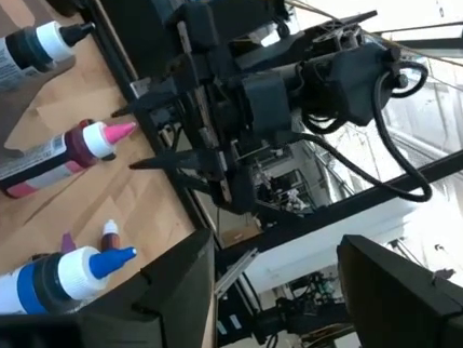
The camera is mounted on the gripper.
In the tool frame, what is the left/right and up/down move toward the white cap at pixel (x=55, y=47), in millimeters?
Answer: 162 millimeters left and 64 millimeters up
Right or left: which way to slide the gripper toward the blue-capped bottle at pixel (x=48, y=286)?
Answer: Left
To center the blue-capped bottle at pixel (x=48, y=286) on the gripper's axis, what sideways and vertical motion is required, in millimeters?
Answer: 121 millimeters left and 64 millimeters down
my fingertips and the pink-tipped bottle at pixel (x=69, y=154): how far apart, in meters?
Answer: 0.238 meters
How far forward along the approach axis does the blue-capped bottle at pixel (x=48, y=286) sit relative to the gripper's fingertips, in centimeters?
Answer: 6.5 centimeters
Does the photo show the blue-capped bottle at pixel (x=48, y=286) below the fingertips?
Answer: Yes
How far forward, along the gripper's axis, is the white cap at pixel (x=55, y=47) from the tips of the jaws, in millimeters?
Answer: 197 millimeters
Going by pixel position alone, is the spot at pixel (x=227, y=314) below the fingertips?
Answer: Yes
